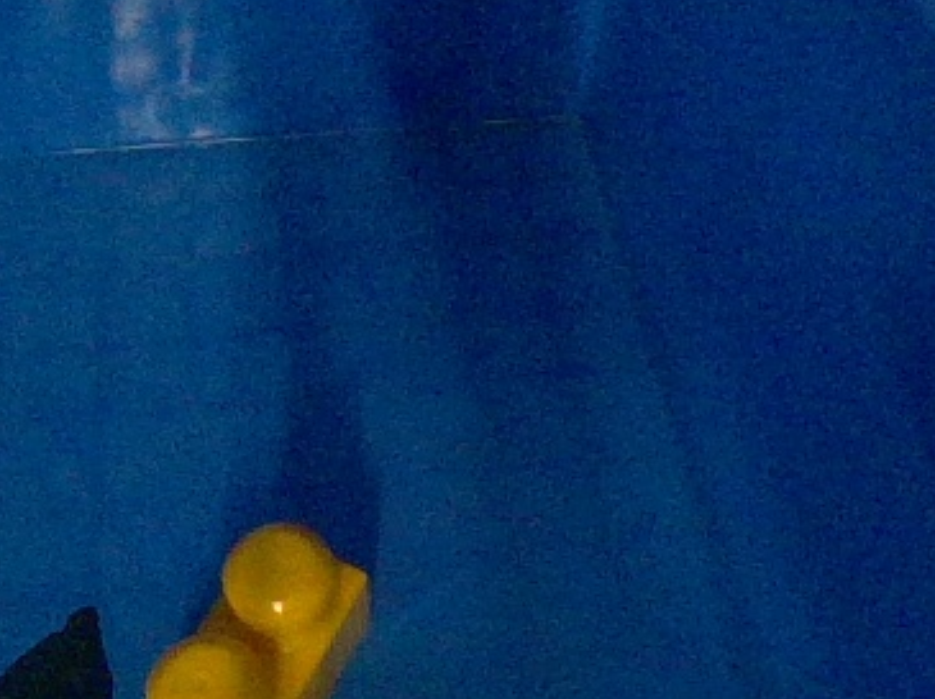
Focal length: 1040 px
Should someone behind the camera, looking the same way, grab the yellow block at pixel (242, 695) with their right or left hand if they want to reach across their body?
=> Right.
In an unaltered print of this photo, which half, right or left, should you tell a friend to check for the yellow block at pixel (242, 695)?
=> Left.
